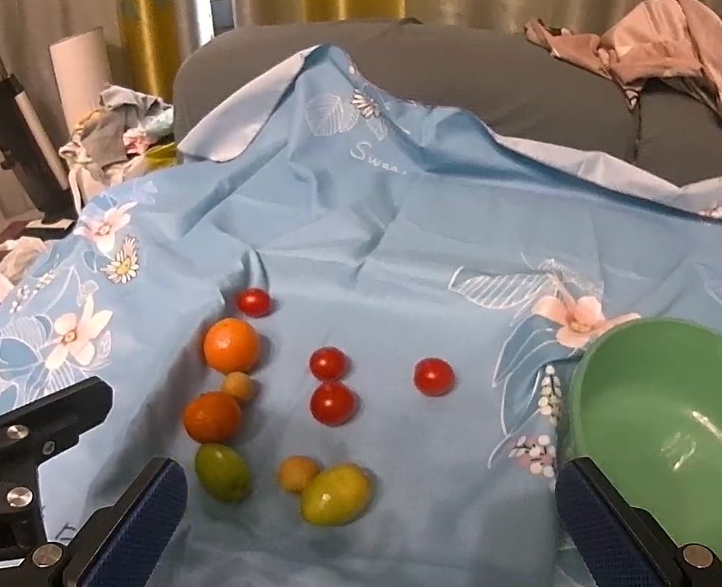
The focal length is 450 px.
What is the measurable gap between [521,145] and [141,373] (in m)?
0.541

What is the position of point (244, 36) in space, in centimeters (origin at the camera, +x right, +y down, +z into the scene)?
(-20.8, -46.3, 68.9)

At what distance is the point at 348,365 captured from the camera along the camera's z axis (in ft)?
1.164

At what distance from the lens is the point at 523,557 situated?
0.201m

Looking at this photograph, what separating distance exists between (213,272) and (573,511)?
37.7cm

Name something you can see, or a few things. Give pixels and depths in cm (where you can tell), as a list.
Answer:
- vacuum cleaner [11, 117]
- grey sofa [447, 59]: 59.1 cm
- empty green bowl [698, 440]: 26.6 cm

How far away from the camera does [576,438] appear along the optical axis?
0.204 meters

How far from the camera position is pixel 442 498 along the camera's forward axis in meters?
0.261

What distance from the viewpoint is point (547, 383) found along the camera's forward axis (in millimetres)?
291

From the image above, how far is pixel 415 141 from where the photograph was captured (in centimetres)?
58.9

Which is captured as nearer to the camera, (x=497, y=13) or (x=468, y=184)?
(x=468, y=184)

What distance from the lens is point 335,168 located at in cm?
61.3

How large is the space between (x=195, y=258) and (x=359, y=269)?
0.572ft

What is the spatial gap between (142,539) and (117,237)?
19.83 inches

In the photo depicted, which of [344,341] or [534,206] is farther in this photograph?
[534,206]

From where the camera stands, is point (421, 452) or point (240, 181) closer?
point (421, 452)

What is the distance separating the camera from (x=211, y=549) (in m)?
0.210

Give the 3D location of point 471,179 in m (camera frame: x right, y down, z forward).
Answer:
(0.156, -0.164, 0.613)
